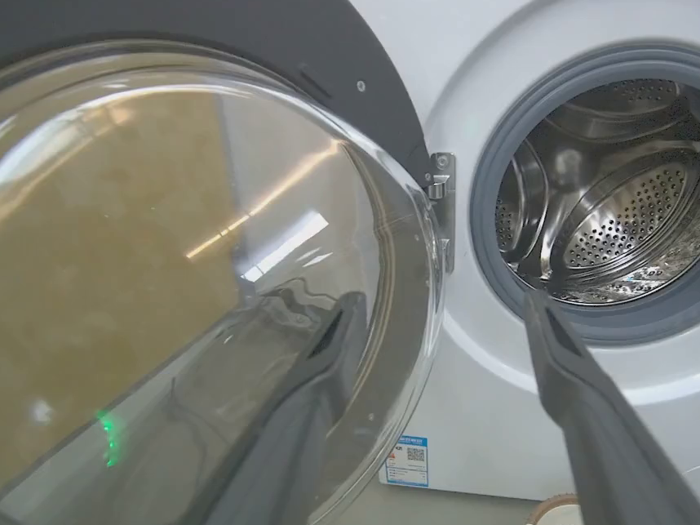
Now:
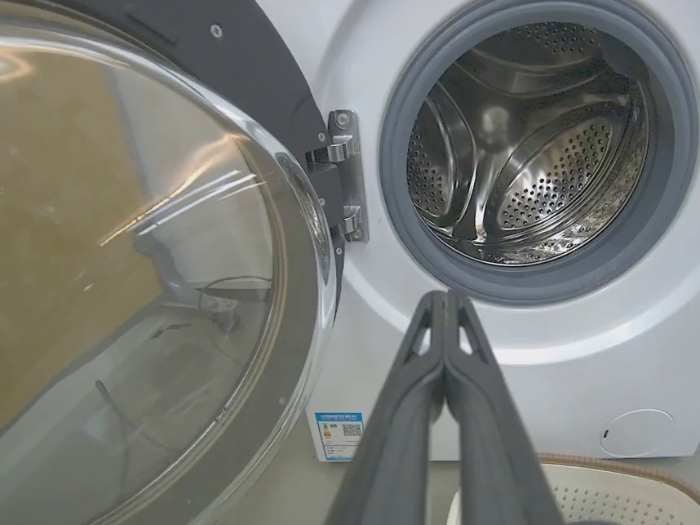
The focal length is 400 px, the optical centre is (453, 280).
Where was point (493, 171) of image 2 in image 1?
[563, 211]
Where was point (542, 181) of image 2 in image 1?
[611, 223]
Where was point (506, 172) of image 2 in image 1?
[576, 213]
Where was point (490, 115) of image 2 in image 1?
[563, 157]
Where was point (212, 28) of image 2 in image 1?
[358, 83]
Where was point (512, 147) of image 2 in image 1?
[584, 188]
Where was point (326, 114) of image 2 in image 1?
[430, 156]
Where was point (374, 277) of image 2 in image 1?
[454, 307]
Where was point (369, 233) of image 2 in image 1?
[454, 265]
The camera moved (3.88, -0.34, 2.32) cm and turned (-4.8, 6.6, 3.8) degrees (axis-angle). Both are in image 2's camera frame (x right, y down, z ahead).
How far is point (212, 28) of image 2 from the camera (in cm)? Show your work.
In image 1: (358, 83)
Lens distortion: too large to triangulate
Depth ≈ 24.4 cm
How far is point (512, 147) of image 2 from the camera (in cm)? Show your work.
In image 1: (584, 188)
Lens distortion: small
With the camera's turn undone = (584, 188) rotated by (4.8, -6.6, -3.8) degrees = (530, 148)
Shift in x = 530 - 512 = 18 px
Pixels from centre = 530 - 453 = 77 px
Depth = (focal length × move right - pixels from centre × move ahead) / shift = (400 × 3.88 - 77 × 2.32) / 18 = (1552 - 178.64) / 18 = 1373.36 / 18 = 76.3 cm
